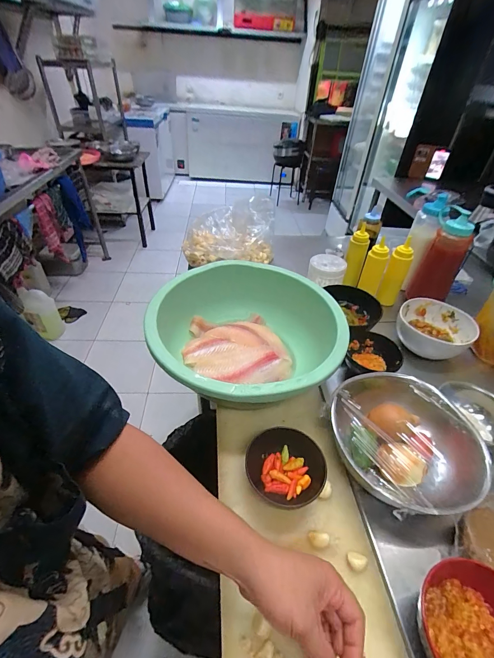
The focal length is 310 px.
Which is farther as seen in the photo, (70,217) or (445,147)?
(70,217)

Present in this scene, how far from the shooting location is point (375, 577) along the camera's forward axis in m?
0.392

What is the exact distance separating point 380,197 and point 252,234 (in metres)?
1.340

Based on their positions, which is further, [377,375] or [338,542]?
[377,375]

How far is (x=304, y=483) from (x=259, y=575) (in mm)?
161

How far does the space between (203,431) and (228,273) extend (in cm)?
47.0

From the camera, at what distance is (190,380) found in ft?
1.444

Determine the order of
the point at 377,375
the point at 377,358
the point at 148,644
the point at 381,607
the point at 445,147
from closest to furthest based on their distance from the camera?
the point at 381,607, the point at 377,375, the point at 377,358, the point at 148,644, the point at 445,147

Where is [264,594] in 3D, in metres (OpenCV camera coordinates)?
(0.016, 0.248, 0.292)

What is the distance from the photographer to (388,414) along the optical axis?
19.63 inches

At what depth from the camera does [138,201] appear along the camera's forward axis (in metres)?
2.486

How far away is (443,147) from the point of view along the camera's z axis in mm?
1550

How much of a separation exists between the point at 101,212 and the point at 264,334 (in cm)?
231.5

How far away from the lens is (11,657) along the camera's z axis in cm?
22.1

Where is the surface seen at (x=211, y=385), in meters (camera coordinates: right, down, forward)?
(-0.048, 0.079, 0.434)

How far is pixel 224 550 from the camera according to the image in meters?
0.309

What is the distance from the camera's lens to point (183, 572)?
665 millimetres

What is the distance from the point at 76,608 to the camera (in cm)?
27.3

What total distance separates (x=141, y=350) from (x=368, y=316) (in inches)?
57.88

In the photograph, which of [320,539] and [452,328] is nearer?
[320,539]

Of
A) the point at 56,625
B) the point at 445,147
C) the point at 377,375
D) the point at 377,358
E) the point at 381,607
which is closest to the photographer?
the point at 56,625

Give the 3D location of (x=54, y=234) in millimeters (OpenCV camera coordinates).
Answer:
(-1027, -507, 1671)

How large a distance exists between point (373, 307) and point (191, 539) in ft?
1.917
